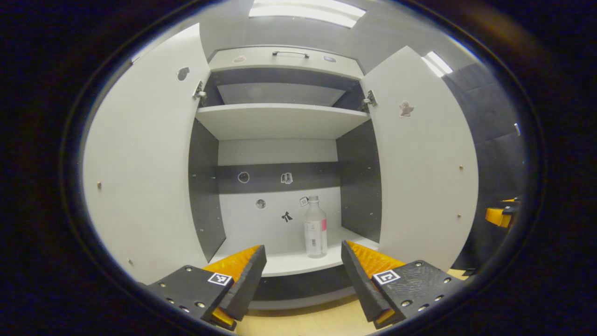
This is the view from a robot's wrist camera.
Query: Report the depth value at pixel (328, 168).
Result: Maybe 64.4cm.
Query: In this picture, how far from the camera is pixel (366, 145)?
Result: Around 45.2cm.
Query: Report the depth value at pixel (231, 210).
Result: Estimated at 52.9cm.
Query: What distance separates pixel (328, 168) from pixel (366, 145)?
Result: I'd say 22.9cm.
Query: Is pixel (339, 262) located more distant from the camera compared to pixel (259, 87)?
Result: No.
